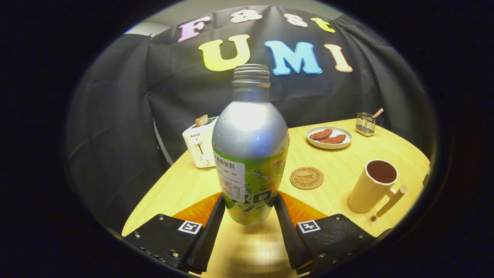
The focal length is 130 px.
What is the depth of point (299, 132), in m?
0.580
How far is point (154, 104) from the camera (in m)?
0.625
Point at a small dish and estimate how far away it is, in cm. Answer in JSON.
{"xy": [338, 130], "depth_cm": 47.6}
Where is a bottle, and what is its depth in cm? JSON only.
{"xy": [251, 138], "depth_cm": 7.8}
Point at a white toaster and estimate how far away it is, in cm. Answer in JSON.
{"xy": [198, 134], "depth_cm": 36.3}
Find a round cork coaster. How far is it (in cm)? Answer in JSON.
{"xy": [306, 177], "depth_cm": 29.5}
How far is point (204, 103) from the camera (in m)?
0.661
